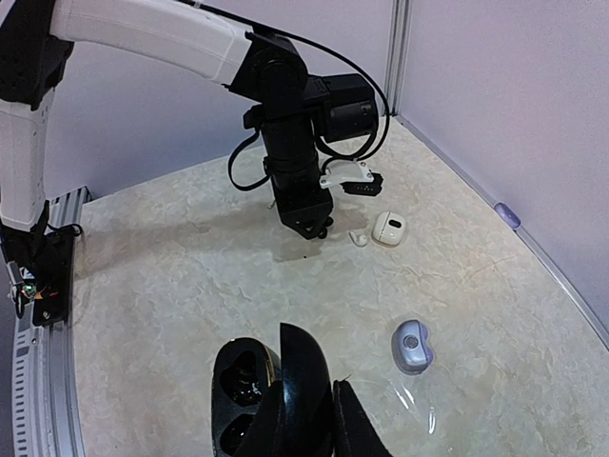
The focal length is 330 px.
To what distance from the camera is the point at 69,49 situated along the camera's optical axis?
0.245 metres

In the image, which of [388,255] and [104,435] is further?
[388,255]

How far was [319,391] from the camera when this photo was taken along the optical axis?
82mm

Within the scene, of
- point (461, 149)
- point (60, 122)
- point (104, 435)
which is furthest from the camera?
point (461, 149)

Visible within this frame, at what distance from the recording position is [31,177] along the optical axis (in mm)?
285

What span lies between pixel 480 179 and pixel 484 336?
0.329 metres

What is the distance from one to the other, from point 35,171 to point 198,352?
0.298 m

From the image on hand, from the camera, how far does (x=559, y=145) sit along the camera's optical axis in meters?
0.374

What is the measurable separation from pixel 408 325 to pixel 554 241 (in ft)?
1.040

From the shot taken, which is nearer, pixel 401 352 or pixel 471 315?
pixel 401 352

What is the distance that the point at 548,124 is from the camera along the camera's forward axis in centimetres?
38.1

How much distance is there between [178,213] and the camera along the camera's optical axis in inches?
20.37

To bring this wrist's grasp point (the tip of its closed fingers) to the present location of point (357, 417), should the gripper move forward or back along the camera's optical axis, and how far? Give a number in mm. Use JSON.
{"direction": "back", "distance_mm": 24}

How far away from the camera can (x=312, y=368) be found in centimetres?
8.5

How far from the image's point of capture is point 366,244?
18.33 inches

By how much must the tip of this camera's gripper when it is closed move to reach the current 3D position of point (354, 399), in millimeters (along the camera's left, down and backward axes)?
(-12, -7, 15)

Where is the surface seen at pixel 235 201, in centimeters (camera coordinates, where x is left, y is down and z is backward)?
(11.7, -4.3, -53.3)

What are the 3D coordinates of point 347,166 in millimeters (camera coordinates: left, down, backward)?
(-53, -78, -407)

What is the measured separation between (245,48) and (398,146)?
0.455 meters

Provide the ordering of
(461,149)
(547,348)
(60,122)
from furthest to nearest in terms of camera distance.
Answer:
(461,149)
(60,122)
(547,348)

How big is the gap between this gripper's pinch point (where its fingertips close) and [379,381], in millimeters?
282

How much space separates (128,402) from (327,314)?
27.3 cm

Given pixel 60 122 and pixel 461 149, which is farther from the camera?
pixel 461 149

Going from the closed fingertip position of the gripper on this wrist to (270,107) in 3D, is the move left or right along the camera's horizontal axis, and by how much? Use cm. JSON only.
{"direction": "left", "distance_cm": 3.4}

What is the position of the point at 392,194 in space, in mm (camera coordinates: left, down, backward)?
(-147, -55, -535)

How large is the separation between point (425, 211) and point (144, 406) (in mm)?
493

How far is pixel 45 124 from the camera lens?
0.271 m
